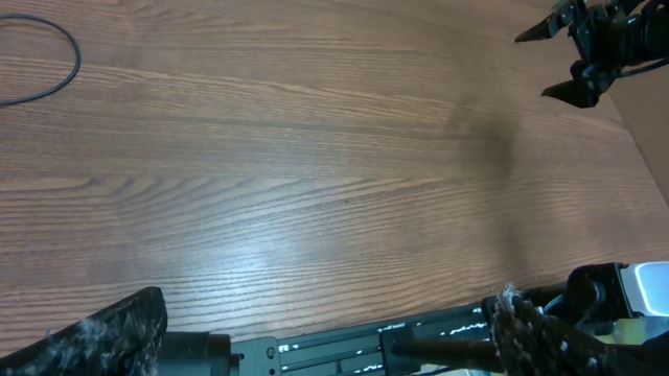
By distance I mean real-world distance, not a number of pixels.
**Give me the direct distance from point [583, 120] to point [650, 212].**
26 cm.

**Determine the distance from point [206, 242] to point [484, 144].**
53 cm.

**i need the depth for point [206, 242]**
41 cm.

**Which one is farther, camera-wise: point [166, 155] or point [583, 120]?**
Point [583, 120].

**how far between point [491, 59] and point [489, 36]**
8 cm.

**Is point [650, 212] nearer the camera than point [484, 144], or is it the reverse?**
Point [484, 144].

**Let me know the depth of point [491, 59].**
78 cm.

